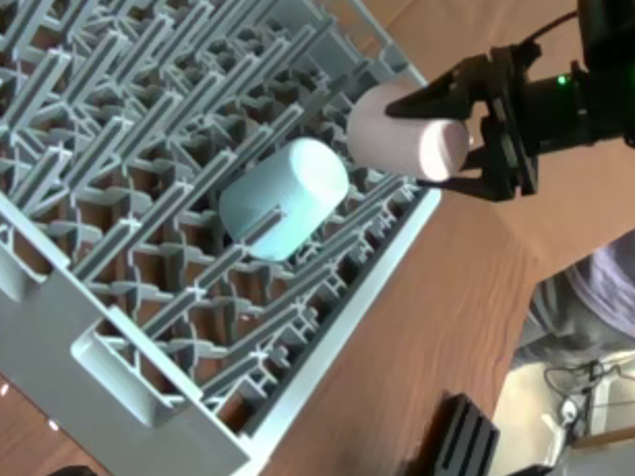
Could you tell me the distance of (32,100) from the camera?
469 millimetres

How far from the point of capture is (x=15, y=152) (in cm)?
46.9

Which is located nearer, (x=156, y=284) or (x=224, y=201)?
(x=156, y=284)

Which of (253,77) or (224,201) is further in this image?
(253,77)

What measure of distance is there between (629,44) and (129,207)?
0.373 m

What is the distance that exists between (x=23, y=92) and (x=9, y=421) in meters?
0.208

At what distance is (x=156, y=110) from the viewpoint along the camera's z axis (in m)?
0.529

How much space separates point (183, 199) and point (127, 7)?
0.620 ft

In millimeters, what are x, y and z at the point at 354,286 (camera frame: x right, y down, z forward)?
(35, 44, 610)

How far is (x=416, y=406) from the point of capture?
617 mm

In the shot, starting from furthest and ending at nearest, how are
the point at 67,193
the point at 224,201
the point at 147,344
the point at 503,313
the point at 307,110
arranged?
the point at 503,313, the point at 307,110, the point at 224,201, the point at 67,193, the point at 147,344

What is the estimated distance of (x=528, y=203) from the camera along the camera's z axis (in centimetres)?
90.6

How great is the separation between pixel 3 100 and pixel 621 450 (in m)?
0.464

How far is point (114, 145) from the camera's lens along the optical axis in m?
0.495

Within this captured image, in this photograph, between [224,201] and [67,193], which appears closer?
[67,193]

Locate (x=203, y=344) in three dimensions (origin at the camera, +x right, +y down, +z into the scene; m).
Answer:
(-0.076, 0.073, 0.476)

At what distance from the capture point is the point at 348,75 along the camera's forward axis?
0.741 m

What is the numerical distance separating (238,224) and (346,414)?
179mm

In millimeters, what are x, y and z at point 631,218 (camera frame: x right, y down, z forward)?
(426, -28, 861)

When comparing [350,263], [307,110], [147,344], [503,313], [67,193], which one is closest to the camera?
[147,344]

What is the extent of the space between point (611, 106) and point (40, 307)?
1.248ft

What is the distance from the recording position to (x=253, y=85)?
67.4 cm

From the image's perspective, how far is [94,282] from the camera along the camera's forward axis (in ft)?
1.550
